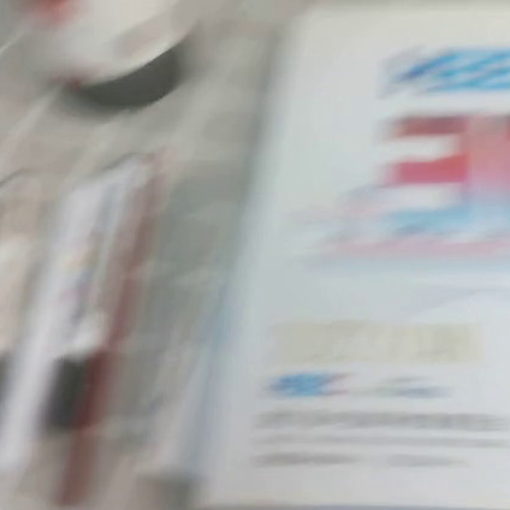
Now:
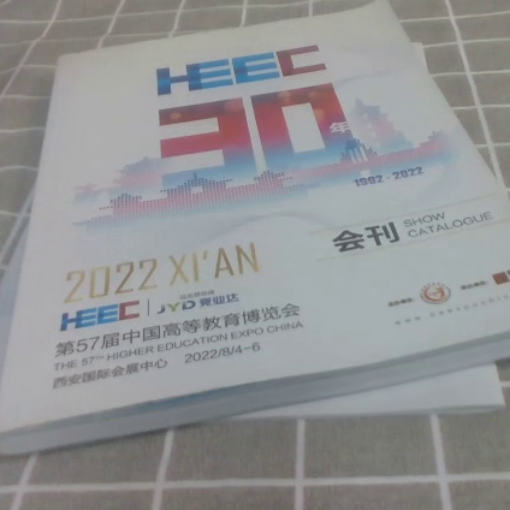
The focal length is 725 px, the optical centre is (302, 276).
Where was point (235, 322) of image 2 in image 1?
[445, 427]
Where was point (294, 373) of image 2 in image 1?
[503, 506]
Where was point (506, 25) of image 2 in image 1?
out of view
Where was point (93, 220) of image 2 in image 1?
[307, 262]
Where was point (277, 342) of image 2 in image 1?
[488, 462]
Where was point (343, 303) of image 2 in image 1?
out of view
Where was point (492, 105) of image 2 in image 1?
out of view
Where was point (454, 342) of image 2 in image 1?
out of view
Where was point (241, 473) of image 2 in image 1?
out of view
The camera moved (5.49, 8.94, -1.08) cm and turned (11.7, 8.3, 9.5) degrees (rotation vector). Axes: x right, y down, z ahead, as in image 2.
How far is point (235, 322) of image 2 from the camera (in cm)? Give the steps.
Same point in image 1: (445, 427)
Lens distortion: small
Corrected for the turn = (445, 427) rotated by (-11.7, -8.3, -9.5) degrees = (380, 566)
Shift in y = 566 - 322 = 244 px
Pixels from centre = 566 - 276 = 290 px
Depth = (focal length * move down - pixels from centre * move ahead) / shift = (725 * 8.94 - 290 * (-1.08)) / 244 = (6481.5 - (-313.2)) / 244 = 6794.7 / 244 = 27.8 cm
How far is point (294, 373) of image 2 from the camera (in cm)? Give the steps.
Same point in image 1: (503, 506)
Lens distortion: small
Corrected for the turn = (503, 506) rotated by (-11.7, -8.3, -9.5) degrees = (455, 640)
Shift in y = 640 - 373 = 267 px
Pixels from centre = 640 - 276 = 364 px
Depth = (focal length * move down - pixels from centre * move ahead) / shift = (725 * 8.94 - 364 * (-1.08)) / 267 = (6481.5 - (-393.12)) / 267 = 6874.62 / 267 = 25.7 cm
